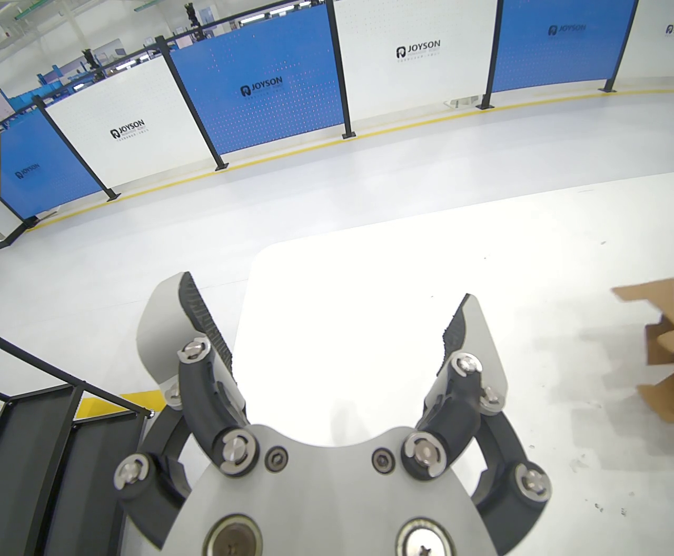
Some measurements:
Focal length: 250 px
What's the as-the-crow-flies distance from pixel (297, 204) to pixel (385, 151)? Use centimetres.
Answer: about 101.9 centimetres
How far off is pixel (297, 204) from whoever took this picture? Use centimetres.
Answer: about 194.4 centimetres
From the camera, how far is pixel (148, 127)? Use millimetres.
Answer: about 2250 millimetres
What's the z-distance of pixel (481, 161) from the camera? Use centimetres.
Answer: about 188.0 centimetres
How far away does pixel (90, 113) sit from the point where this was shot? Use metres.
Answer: about 2.079 metres
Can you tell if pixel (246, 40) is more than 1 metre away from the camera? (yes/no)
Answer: yes
